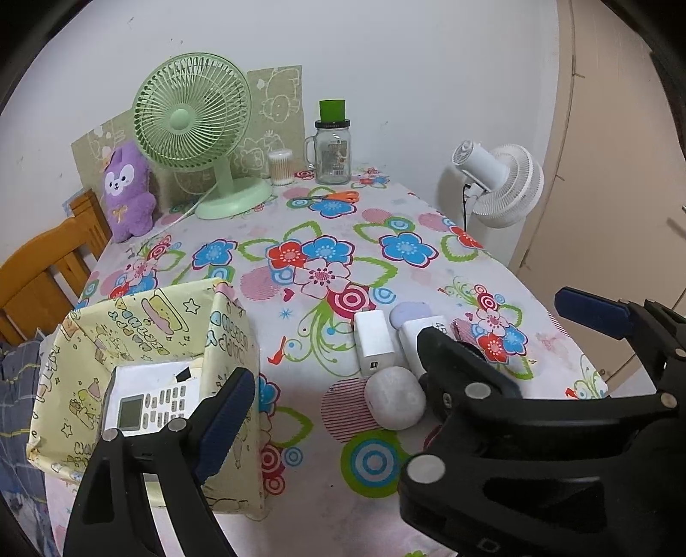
Which direction, right or left, would a robot push the pale yellow storage bin at (182,321) to get it to the white box at (375,351)? Right
Would the gripper, opening to 1cm, be too small for the white box at (375,351)? (yes/no) Yes
